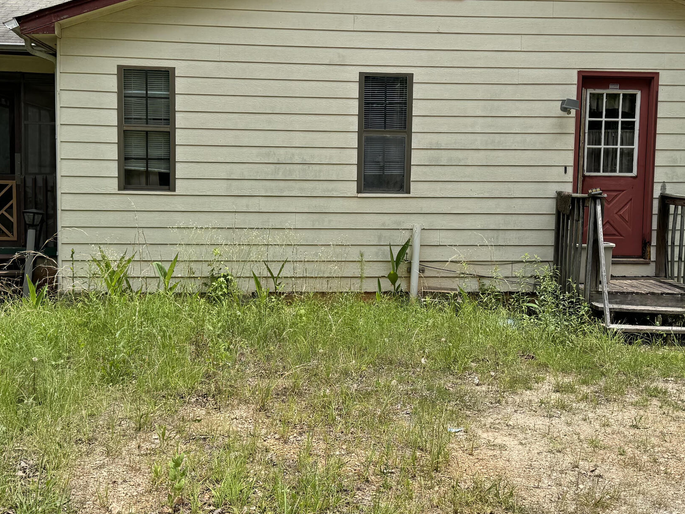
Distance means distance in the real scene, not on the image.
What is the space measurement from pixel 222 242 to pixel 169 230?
57cm

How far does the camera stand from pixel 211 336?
642cm

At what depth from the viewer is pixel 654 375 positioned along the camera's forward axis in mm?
6307

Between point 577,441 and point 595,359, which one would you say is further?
point 595,359

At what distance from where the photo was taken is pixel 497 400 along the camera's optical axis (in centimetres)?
557

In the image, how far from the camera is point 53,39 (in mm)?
8309

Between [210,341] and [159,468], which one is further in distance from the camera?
[210,341]

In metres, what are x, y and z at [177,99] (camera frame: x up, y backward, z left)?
(1.65, -8.35, 1.73)

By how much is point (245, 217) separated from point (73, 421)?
13.9 ft

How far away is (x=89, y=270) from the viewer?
8.37m

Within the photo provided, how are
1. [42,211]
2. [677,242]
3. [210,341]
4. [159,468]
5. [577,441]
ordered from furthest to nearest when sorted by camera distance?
[42,211] → [677,242] → [210,341] → [577,441] → [159,468]

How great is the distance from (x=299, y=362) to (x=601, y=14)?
5.16m

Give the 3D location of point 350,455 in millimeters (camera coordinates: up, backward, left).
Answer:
(-1090, -4381, -46)

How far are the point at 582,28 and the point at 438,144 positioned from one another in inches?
78.3

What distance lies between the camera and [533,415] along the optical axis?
528cm

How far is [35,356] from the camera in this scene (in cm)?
529

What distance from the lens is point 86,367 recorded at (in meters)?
5.49

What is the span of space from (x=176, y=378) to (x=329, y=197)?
11.9ft

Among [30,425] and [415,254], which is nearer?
[30,425]

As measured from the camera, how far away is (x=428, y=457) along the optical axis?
173 inches

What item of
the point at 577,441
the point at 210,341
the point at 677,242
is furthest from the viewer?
the point at 677,242

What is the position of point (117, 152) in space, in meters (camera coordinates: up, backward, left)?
(1.10, -8.35, 2.34)

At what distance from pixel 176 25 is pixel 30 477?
18.4ft
